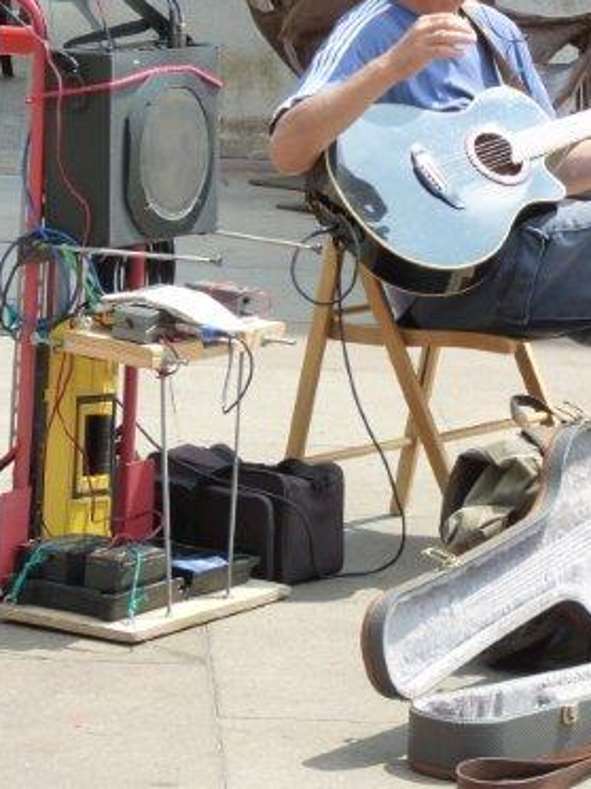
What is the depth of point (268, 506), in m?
5.05
